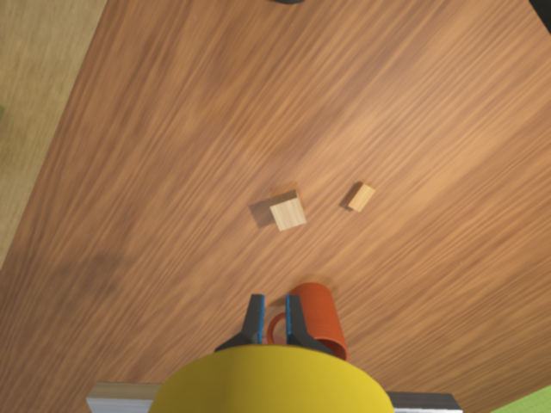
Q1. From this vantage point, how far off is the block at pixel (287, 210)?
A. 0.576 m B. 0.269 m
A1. B

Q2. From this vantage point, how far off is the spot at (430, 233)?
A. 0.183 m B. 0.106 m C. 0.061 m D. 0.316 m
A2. D

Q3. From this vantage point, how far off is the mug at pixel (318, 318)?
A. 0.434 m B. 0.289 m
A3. B

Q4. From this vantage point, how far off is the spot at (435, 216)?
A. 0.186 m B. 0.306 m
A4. B

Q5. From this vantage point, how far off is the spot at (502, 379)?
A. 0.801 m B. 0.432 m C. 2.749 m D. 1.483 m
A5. B

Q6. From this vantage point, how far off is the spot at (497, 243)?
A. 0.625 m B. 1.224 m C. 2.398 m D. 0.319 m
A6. D

